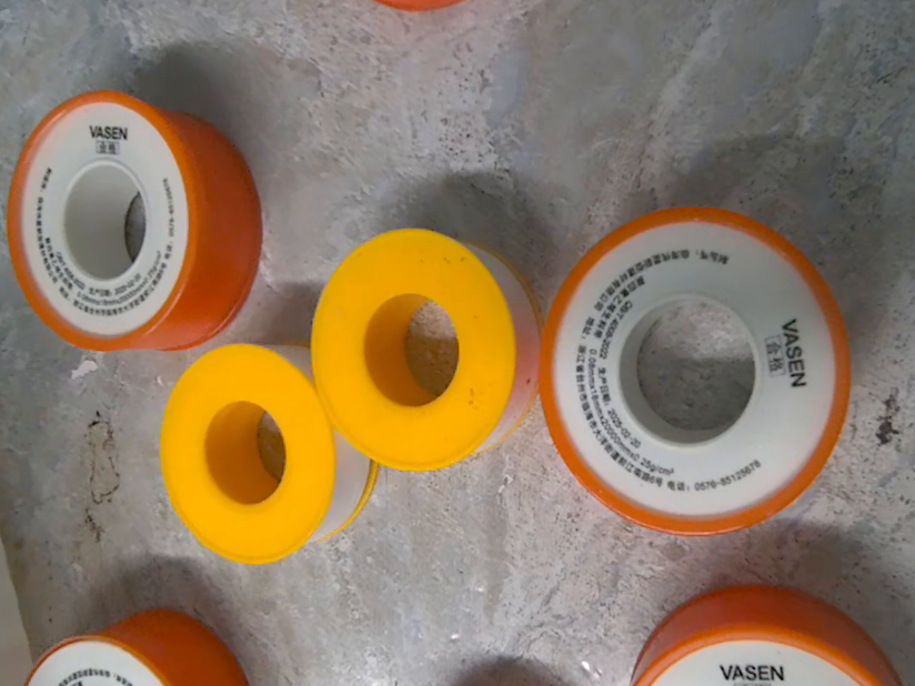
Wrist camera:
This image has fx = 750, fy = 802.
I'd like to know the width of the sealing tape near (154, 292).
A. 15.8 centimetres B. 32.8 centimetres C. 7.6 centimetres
C
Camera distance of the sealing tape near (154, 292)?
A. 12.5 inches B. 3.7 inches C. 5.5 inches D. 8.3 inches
D
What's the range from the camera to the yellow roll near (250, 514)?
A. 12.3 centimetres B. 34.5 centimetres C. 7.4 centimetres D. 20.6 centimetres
D
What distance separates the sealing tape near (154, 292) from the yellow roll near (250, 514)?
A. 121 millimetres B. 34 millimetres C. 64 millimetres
C
